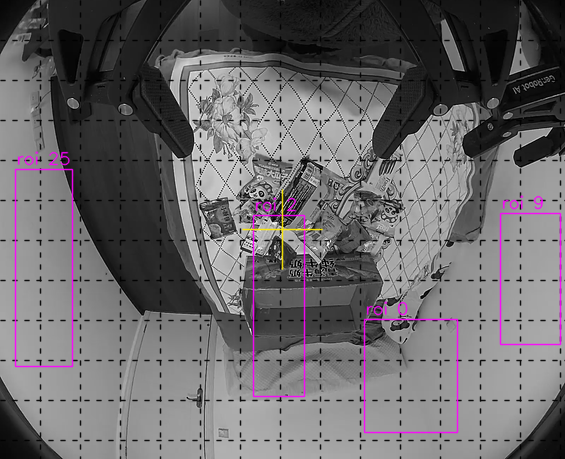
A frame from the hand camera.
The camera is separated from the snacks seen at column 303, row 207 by 1.6 feet.
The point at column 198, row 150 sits 1.3 feet from the camera.
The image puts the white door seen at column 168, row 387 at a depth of 4.0 feet.
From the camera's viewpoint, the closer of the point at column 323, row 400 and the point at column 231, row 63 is the point at column 231, row 63.
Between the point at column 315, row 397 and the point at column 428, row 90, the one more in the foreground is the point at column 428, row 90.
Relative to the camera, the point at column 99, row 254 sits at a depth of 4.7 feet.
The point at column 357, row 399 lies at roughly 4.0 feet from the camera.
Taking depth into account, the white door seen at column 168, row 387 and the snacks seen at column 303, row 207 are 6.2 feet apart.
